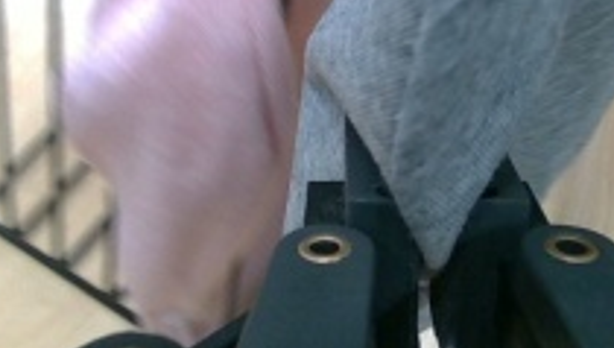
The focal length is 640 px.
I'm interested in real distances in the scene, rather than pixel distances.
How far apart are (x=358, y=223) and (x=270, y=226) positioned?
12.8 cm

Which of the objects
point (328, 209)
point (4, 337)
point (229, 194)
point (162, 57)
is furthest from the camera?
point (4, 337)

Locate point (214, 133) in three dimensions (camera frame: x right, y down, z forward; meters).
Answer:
(-0.025, -0.011, 0.175)

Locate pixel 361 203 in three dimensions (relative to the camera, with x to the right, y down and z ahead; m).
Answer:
(0.007, 0.004, 0.084)

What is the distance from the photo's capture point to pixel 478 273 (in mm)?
83

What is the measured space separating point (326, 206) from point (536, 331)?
0.114 feet

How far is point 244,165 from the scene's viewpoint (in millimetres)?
182

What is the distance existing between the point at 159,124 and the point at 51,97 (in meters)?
0.223

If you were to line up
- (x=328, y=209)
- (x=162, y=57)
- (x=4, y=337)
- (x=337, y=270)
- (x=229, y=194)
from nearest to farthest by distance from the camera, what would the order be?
(x=337, y=270) → (x=328, y=209) → (x=162, y=57) → (x=229, y=194) → (x=4, y=337)

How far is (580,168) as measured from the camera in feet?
1.067

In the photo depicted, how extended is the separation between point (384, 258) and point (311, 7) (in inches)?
4.14

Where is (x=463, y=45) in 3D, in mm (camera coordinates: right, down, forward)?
(20, -17, 79)

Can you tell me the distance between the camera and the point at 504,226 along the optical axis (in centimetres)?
8.2

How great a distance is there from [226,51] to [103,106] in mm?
44

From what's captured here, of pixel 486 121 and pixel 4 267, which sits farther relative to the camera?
pixel 4 267

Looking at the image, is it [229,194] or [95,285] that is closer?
[229,194]

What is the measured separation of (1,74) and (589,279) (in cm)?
38.5

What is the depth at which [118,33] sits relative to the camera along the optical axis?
17.7 centimetres

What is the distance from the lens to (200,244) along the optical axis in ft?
0.687

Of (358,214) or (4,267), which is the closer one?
(358,214)

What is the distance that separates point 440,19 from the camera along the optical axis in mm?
78

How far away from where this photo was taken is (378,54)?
89 mm

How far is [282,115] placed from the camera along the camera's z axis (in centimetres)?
17.4
